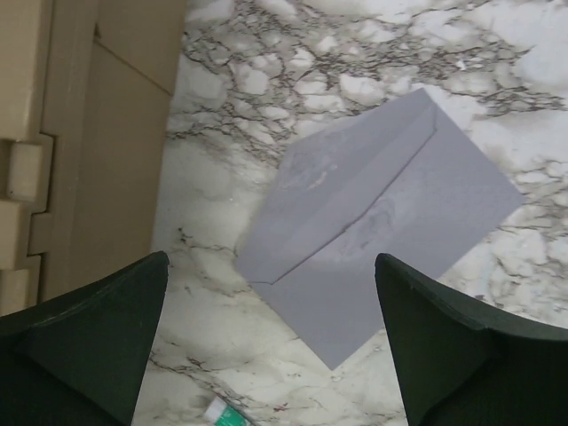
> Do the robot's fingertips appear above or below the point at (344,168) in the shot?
The robot's fingertips appear below the point at (344,168) in the shot.
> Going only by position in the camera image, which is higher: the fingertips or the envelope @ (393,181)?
The envelope @ (393,181) is higher in the camera image.
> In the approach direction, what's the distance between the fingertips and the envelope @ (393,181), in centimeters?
Projected onto the approach axis, the distance from the fingertips to the envelope @ (393,181) comes to 13.2 cm.
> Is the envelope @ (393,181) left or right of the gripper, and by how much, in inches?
Measured sideways from the fingers, the position of the envelope @ (393,181) is 3.8 in to the right.
